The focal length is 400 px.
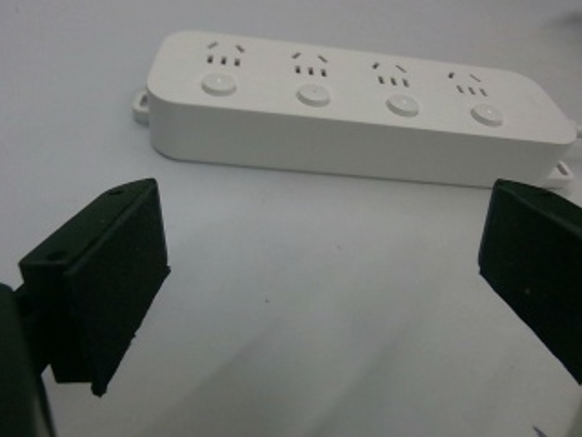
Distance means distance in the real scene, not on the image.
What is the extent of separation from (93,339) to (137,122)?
0.153 m

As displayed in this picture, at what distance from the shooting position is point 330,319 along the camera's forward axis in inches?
5.50

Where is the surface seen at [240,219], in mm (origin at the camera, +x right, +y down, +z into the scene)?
(-21, 0, 166)

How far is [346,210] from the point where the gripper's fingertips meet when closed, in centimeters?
6.8

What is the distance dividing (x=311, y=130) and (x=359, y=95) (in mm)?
32

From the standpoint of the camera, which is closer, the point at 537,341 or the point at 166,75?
the point at 537,341

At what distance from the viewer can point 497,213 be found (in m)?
0.093

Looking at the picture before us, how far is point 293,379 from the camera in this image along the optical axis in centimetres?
12.4

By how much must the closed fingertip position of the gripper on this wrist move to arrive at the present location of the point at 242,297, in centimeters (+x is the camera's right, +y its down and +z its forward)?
(-2.8, 2.6, 3.0)

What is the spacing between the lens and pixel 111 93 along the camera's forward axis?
21.2 cm

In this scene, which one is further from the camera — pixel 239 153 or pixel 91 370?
pixel 239 153

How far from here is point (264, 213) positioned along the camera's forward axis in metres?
0.169

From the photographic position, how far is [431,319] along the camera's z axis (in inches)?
5.70

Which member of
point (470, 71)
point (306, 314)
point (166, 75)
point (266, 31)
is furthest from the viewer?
point (266, 31)

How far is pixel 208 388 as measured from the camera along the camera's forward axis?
119 mm

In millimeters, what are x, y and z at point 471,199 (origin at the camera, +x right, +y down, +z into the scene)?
(89, -9, 193)

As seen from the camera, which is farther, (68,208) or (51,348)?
(68,208)

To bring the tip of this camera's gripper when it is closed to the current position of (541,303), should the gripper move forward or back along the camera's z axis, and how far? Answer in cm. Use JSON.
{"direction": "back", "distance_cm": 3.1}

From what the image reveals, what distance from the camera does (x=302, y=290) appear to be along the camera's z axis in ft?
0.480

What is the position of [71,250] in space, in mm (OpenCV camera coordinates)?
(-38, 6, 68)

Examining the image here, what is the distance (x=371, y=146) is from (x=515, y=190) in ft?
0.311

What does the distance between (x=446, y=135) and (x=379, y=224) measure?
0.165 feet

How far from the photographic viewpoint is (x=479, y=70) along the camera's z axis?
22.0 centimetres

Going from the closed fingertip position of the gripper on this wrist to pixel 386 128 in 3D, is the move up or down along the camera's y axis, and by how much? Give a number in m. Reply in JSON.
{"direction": "up", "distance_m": 0.041}

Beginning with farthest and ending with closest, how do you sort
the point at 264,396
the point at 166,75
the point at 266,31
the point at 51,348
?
1. the point at 266,31
2. the point at 166,75
3. the point at 264,396
4. the point at 51,348
